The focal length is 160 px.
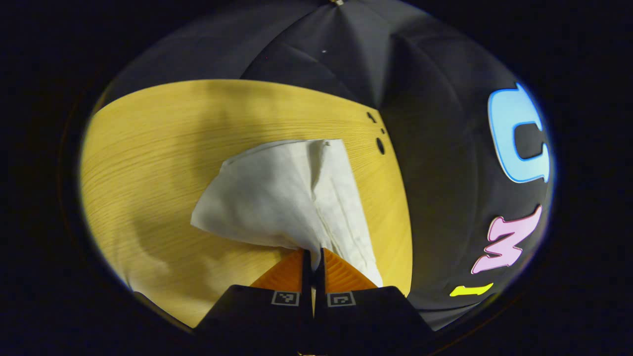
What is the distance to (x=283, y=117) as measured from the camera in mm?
192

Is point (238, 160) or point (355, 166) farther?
point (355, 166)

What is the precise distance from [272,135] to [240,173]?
69 millimetres

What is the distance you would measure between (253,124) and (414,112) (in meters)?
0.48

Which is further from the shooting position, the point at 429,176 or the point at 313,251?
the point at 429,176

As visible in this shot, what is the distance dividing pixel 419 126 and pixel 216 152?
0.52 m

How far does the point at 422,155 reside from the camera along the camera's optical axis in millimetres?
427

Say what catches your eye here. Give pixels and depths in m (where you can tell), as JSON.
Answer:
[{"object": "bench", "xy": [148, 148]}, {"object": "white trousers", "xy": [282, 198], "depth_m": 0.139}]

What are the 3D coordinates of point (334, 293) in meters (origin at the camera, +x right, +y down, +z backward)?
(0.009, 0.066, -0.062)

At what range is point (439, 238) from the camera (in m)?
0.42

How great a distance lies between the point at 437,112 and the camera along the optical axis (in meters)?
0.32

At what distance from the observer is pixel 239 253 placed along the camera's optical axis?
11.3cm

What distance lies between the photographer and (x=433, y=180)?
0.41 metres

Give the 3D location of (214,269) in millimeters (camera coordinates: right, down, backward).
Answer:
(-86, 85, -93)

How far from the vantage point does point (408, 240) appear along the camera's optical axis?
507 mm

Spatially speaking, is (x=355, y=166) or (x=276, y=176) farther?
(x=355, y=166)

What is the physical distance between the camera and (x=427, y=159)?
414mm

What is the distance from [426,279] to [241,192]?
0.89 metres
